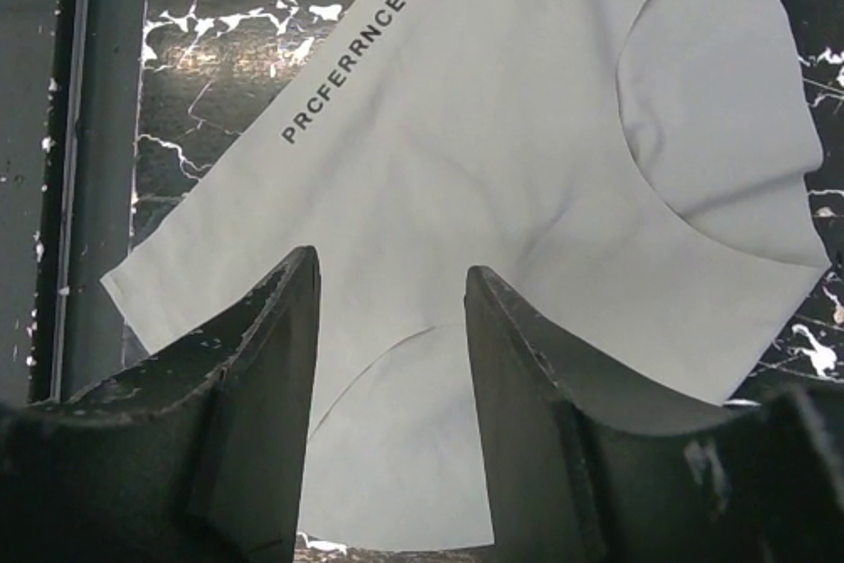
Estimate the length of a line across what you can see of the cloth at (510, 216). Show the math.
Actual span: about 21.7 cm
Opposite edges: (310, 61), (733, 388)
Apparent span = sqrt((733 - 310)^2 + (388 - 61)^2) = 535 px
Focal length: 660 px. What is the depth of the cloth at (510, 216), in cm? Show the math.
Depth = focal length * actual span / apparent span = 660 * 21.7 / 535 = 26.8 cm
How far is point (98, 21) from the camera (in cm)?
31.1
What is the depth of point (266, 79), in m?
0.29
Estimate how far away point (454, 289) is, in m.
0.27
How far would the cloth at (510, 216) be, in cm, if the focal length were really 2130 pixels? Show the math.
Depth = focal length * actual span / apparent span = 2130 * 21.7 / 535 = 86.4 cm
